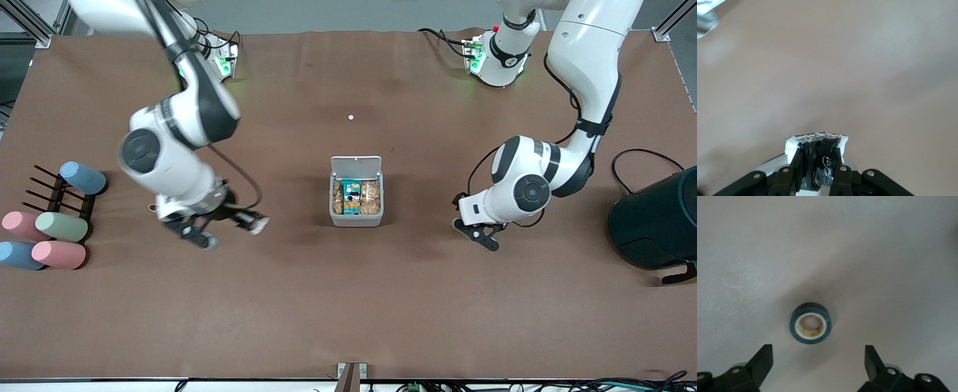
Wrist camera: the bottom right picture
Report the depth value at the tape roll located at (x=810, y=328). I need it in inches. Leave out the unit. 8.6
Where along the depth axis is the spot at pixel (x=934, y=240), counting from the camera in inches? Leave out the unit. 7.9
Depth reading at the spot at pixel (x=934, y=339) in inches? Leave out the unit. 9.6
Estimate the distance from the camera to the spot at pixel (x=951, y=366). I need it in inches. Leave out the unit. 10.3
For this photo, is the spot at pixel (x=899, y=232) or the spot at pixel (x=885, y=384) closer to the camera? spot at pixel (x=885, y=384)
